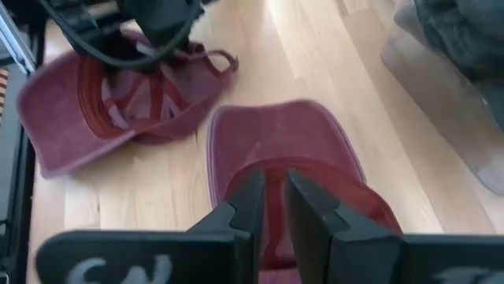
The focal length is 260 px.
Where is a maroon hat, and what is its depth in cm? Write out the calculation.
Position in the image: (88, 110)
Edge pixels: (24, 125), (236, 61)
Size in the image = √((236 - 24)² + (125 - 61)²) = 221 px
Physical size ≈ 30.0 cm
Distance from the camera = focal length · physical size / size in the image = 260 · 30.0 / 221 = 35.3 cm
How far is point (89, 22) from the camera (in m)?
0.269
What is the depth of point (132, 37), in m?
0.302
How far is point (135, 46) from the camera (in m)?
0.308
